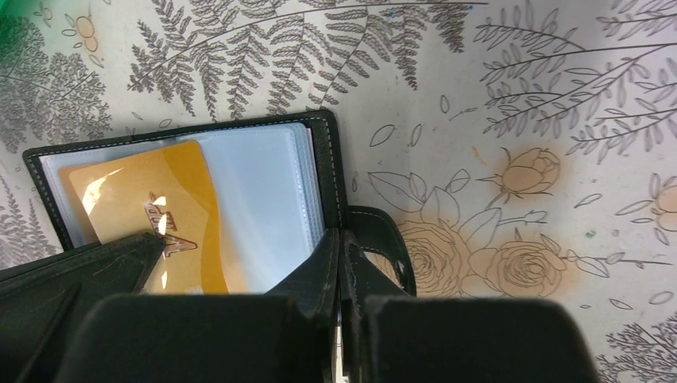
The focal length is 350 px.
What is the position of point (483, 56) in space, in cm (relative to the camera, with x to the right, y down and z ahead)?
(4.8, -4.8, 11.7)

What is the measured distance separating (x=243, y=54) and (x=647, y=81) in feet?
0.47

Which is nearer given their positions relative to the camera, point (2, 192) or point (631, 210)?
point (631, 210)

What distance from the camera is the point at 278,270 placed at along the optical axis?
0.17 meters

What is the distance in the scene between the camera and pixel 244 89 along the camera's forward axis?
150 mm

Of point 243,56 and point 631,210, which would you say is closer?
point 631,210

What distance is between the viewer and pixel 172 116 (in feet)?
0.55

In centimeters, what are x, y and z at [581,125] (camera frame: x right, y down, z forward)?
(8.0, -2.3, 11.4)

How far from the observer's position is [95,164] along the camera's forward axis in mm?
164

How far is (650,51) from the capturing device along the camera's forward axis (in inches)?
4.05

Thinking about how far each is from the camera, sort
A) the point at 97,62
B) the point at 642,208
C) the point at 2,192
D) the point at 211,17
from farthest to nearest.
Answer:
the point at 2,192
the point at 97,62
the point at 211,17
the point at 642,208

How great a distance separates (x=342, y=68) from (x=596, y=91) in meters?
0.09

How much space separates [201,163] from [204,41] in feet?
0.17

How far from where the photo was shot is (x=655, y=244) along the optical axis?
4.66 inches

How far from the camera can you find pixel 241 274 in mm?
174

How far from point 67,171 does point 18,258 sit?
0.16 meters

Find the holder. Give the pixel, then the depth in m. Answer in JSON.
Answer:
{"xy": [314, 183], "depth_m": 0.146}

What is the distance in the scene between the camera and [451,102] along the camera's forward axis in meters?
0.12
